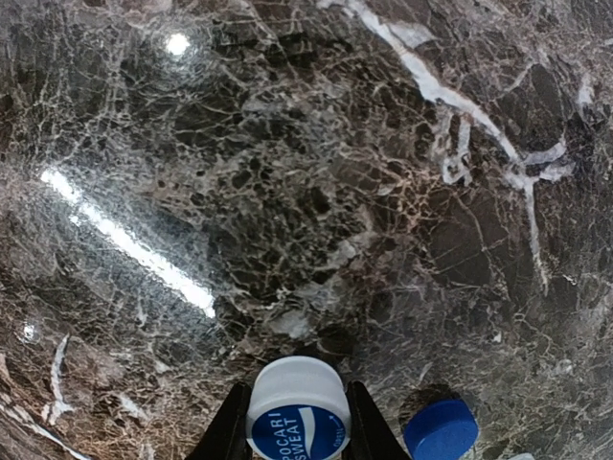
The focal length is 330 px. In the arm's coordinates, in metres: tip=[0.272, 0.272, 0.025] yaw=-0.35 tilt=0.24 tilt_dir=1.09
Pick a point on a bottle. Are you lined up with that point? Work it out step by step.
Bottle: pixel (299, 416)
Going straight down, the gripper lands at: (298, 397)
Gap right in the picture ≈ 0.000 m
Gap up in the picture ≈ 0.009 m, after correcting for the viewing angle (in raw pixels, the point is below the landing spot)
Picture right, in the arm's axes = (cos(yaw), sin(yaw)) = (cos(-0.35), sin(-0.35)) = (0.939, -0.343)
Picture up, in the arm's axes = (-sin(yaw), cos(yaw)) = (0.343, 0.939)
Move = gap right · picture right + gap up · picture up = 0.000 · (0.939, -0.343) + 0.009 · (0.343, 0.939) = (0.003, 0.008) m
Goal = tip + move = (0.272, 0.272) + (0.003, 0.008) = (0.275, 0.280) m
Distance to move = √(0.003² + 0.008²) = 0.009 m
Lined up (within 0.02 m)? 0.009 < 0.02, so yes
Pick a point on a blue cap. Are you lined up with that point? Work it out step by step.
Blue cap: pixel (442, 431)
Going straight down, the gripper lands at: (298, 397)
Gap right in the picture ≈ 0.055 m
Gap up in the picture ≈ -0.027 m
Picture right, in the arm's axes = (cos(yaw), sin(yaw)) = (cos(-0.35), sin(-0.35)) = (0.939, -0.343)
Picture up, in the arm's axes = (-sin(yaw), cos(yaw)) = (0.343, 0.939)
Move = gap right · picture right + gap up · picture up = 0.055 · (0.939, -0.343) + (-0.027) · (0.343, 0.939) = (0.042, -0.044) m
Goal = tip + move = (0.272, 0.272) + (0.042, -0.044) = (0.314, 0.228) m
Distance to move = √(0.042² + (-0.044)²) = 0.061 m
Lined up (within 0.02 m)? 0.061 ≥ 0.02, so no
